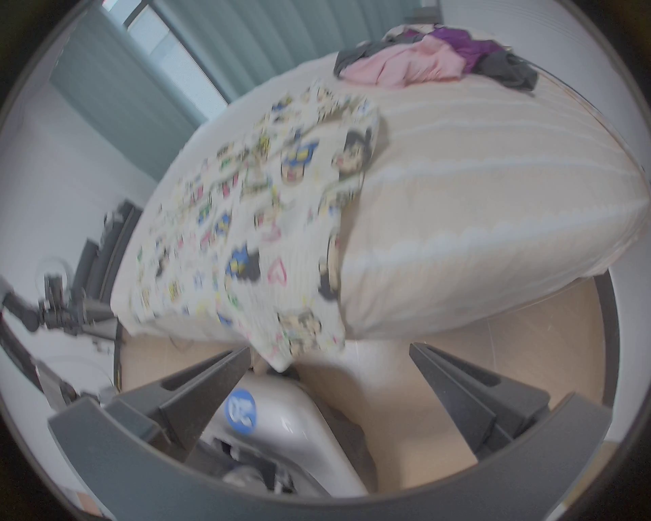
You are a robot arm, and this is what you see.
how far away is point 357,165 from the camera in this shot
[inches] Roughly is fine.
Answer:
7
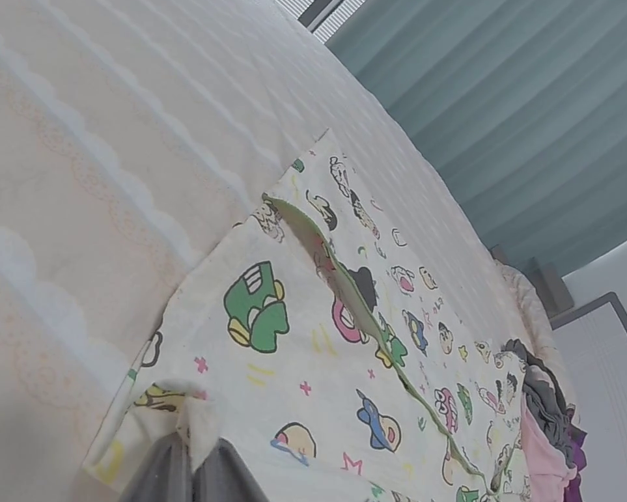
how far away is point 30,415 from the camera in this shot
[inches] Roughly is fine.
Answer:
3
